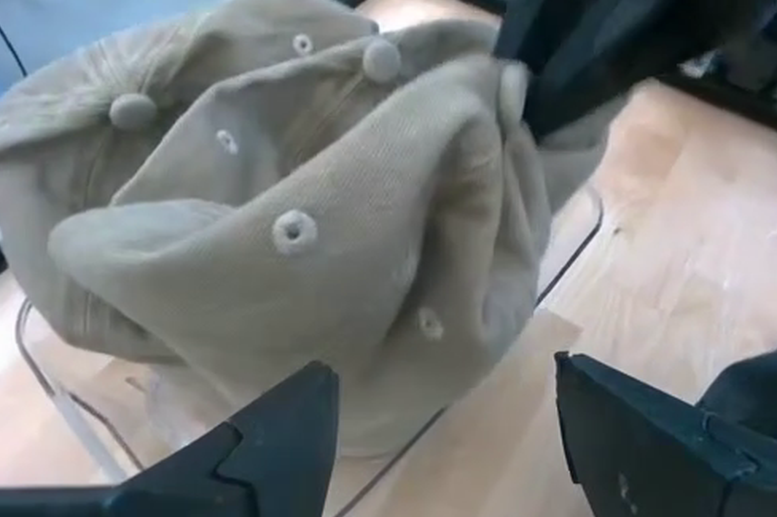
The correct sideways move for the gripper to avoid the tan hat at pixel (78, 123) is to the right.
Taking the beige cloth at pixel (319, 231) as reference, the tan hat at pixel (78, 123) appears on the left side in the photo.
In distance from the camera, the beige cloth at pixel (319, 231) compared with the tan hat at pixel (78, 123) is closer.
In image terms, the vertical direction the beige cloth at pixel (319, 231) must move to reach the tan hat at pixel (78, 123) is up.
